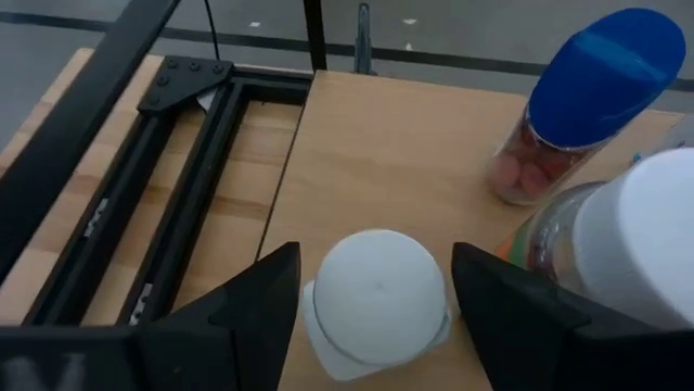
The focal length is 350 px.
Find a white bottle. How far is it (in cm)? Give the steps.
Pixel: (376, 315)
Edge pixels: (353, 234), (394, 365)
Size in pixels = sqrt((394 - 353)**2 + (365 - 234)**2) = 137 px
Physical size ~ 3.7 cm
Distance = focal length * physical size / size in pixels = 350 * 3.7 / 137 = 9.5 cm
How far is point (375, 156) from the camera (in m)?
0.222
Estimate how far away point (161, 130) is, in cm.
27.8
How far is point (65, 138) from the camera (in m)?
0.067
